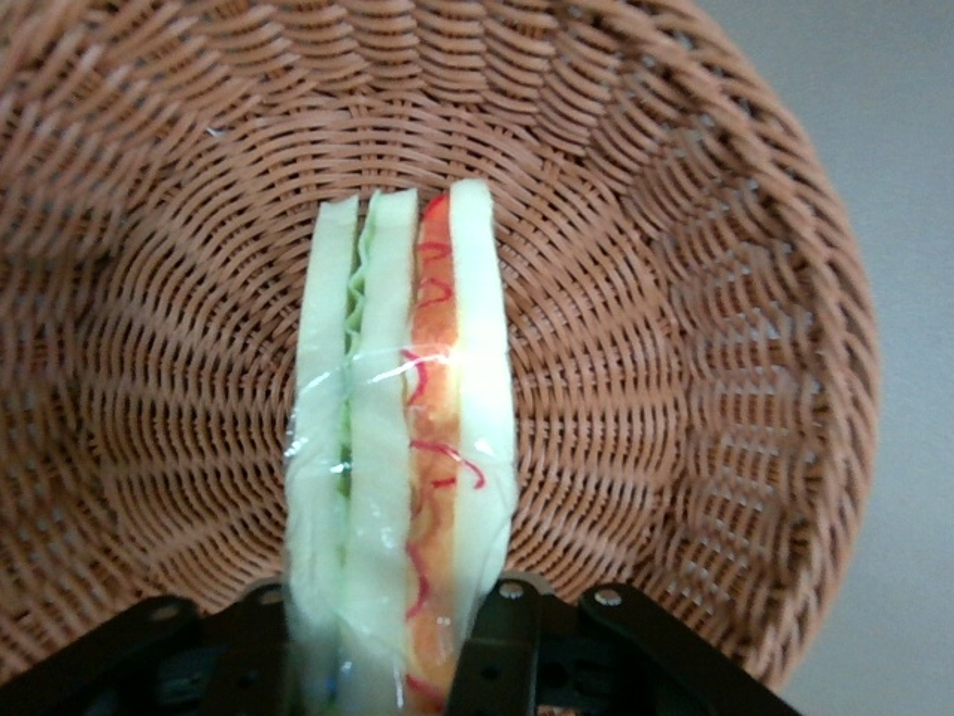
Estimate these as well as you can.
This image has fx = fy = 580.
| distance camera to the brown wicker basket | 198 mm |
